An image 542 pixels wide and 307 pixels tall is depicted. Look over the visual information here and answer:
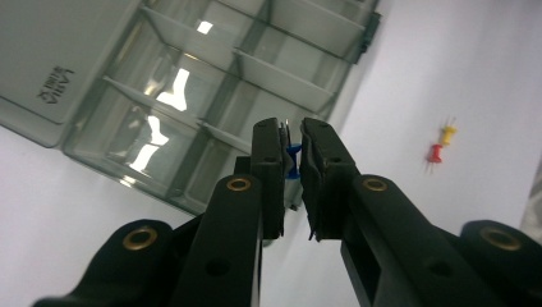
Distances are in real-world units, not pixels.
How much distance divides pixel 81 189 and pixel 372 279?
0.20 meters

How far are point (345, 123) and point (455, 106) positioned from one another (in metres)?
0.09

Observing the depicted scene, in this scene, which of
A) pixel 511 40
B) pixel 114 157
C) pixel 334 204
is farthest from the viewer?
pixel 511 40

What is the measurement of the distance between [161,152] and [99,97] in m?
0.05

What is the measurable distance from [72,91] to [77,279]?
126mm

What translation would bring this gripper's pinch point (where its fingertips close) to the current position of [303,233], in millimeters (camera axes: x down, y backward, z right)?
(55, -87, 13)

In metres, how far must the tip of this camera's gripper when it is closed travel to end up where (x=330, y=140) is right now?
0.03

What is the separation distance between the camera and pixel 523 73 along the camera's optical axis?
0.23 metres

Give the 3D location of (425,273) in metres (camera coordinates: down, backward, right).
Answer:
(0.021, -0.049, 0.028)

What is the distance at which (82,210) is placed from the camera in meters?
0.19

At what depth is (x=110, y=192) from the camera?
0.634ft

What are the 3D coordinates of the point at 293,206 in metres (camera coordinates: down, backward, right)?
(0.033, -0.172, 0.014)

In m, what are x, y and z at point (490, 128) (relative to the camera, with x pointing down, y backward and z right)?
(-0.020, -0.218, 0.173)

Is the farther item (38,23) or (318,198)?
(38,23)

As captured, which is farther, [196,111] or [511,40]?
[511,40]

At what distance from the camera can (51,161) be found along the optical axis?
0.19 metres

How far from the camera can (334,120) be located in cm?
21.0

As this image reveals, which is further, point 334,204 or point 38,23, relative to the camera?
point 38,23

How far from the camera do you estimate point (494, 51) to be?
22.6 centimetres

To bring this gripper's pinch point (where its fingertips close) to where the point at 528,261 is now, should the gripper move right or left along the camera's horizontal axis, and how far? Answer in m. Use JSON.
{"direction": "right", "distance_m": 0.041}

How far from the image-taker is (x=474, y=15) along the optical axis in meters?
0.23

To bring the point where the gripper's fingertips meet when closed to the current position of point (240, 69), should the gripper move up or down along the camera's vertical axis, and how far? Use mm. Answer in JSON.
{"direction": "up", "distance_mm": 59}

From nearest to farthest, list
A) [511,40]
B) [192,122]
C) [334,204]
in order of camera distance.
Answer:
1. [334,204]
2. [192,122]
3. [511,40]

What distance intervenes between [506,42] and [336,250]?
8.67 inches

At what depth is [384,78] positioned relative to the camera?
0.22 m

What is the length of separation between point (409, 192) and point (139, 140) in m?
0.20

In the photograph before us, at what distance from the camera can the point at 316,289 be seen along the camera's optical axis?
196 mm
